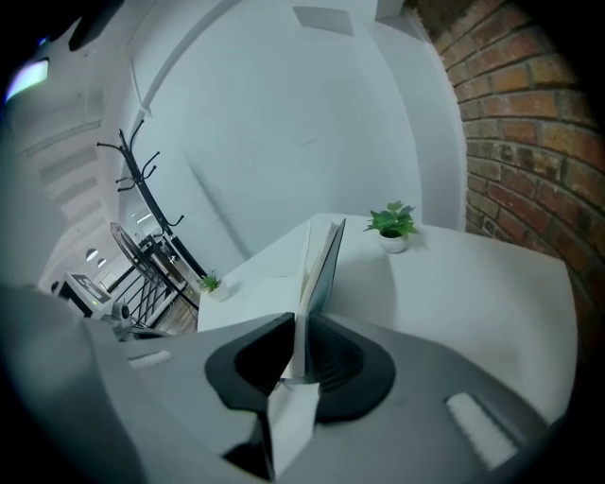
What's the distance from my viewpoint to pixel (394, 223) (millimetres)? Tell me briefly.
Answer:
Along the camera's viewing axis, pixel (394, 223) is 238 millimeters out.
What depth would a depth sensor at the camera report for the leaf seen at (393, 220) (millimetres)? Tell me briefly.
Answer:
The leaf seen at (393, 220) sits 241 millimeters from the camera.
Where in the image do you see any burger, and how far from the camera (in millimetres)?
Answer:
The camera can't see the burger from here.
From the camera's point of view, is pixel (287, 134) or pixel (386, 122) farther away? Answer in a sentence.
Answer:
From the camera's viewpoint, the farther of pixel (386, 122) and pixel (287, 134) is pixel (287, 134).
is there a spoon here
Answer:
Nope
